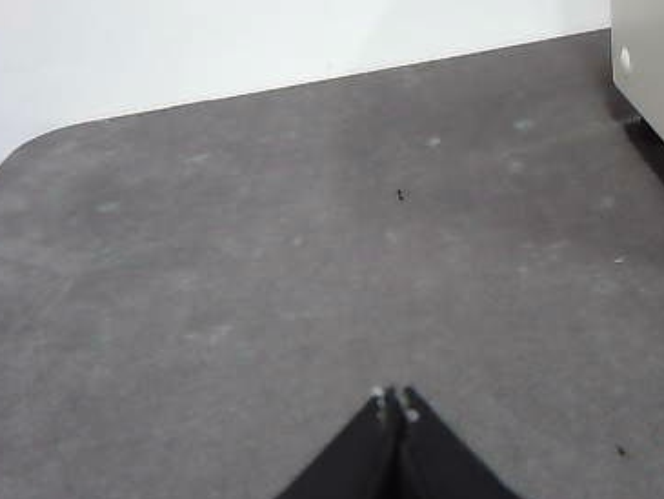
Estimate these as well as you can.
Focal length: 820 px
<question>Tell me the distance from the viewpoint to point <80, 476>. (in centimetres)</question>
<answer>about 35.2 centimetres</answer>
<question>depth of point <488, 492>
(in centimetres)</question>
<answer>about 9.4 centimetres</answer>
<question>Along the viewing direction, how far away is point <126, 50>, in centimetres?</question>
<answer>about 76.0 centimetres</answer>
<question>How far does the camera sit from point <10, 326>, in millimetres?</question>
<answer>about 477 millimetres</answer>
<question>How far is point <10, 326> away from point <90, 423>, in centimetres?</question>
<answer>about 12.4 centimetres</answer>
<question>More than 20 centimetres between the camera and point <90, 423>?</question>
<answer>yes</answer>
